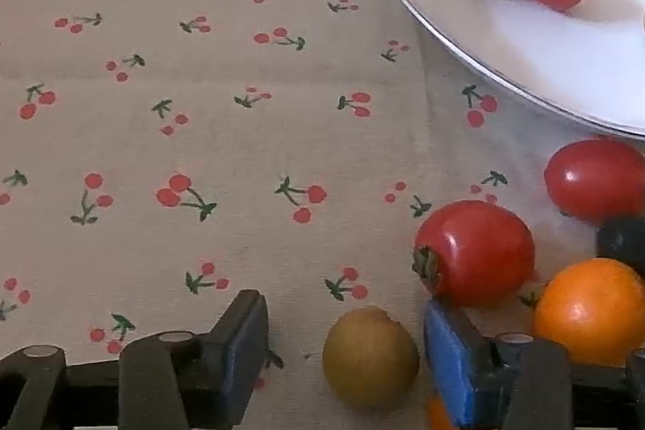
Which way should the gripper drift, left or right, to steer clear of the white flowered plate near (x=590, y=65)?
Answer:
left
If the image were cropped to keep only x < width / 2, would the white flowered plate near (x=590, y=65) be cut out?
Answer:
yes
